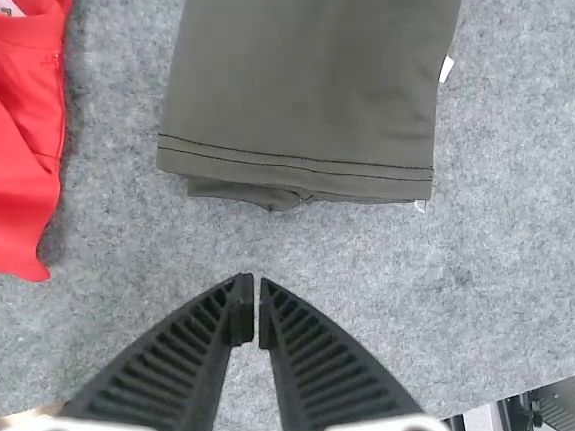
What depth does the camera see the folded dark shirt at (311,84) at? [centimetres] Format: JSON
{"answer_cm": 25.4}
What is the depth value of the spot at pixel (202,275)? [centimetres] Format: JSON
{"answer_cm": 27.7}
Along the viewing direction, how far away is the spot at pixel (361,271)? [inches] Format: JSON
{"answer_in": 11.8}
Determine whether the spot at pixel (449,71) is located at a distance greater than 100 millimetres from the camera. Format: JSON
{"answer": true}
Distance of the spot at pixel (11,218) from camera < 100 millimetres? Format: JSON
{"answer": false}
